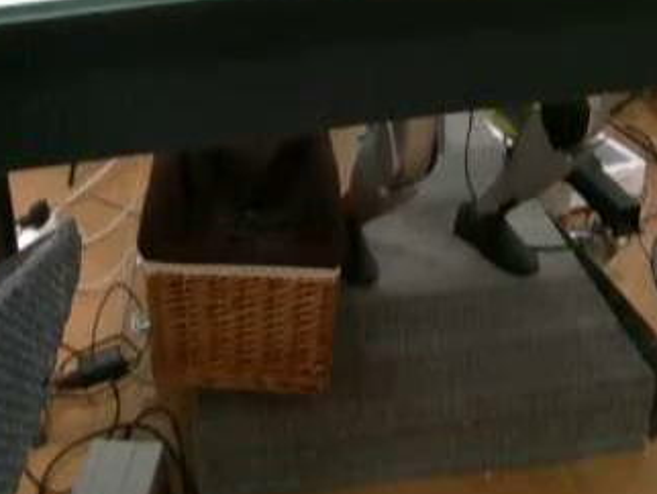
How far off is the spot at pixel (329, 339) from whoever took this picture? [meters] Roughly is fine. 1.06 meters
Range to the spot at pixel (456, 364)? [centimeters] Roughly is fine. 114 centimeters
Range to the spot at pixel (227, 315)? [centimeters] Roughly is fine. 102 centimeters
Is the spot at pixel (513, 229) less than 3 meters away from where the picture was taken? yep
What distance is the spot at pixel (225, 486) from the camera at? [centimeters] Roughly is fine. 107 centimeters
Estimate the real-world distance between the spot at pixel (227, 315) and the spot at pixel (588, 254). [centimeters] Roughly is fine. 80 centimeters
